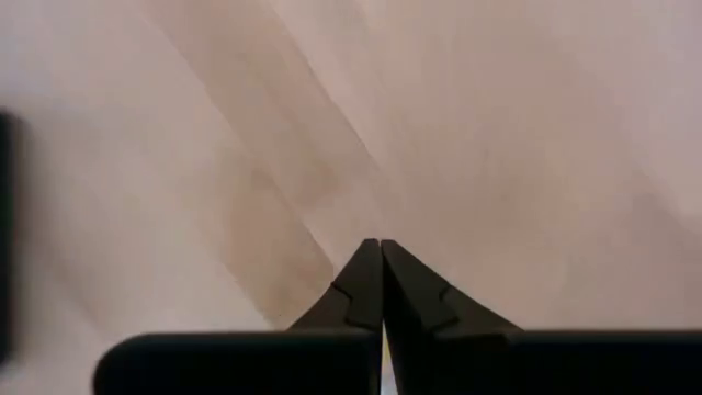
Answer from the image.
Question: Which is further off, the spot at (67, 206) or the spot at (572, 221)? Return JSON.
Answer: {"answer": "spot at (67, 206)"}

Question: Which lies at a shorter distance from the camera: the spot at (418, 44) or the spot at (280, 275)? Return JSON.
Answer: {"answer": "spot at (418, 44)"}

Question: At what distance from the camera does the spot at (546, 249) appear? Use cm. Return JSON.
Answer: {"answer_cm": 15.8}

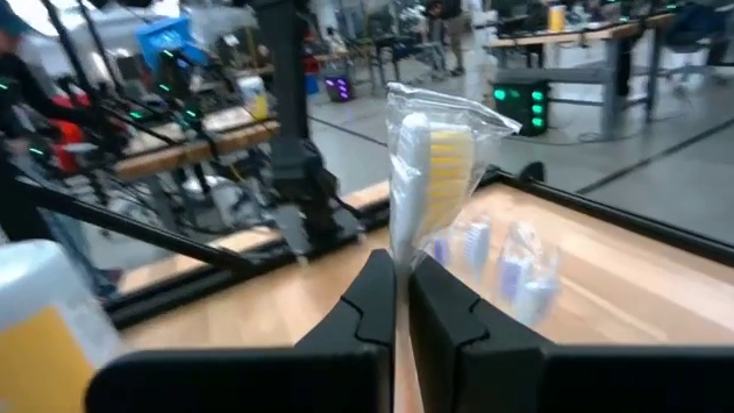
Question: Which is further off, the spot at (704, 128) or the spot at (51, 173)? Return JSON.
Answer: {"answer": "spot at (704, 128)"}

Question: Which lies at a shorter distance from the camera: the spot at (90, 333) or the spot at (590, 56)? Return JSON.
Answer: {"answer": "spot at (90, 333)"}

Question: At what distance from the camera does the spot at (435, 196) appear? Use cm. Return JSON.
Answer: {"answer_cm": 9.5}

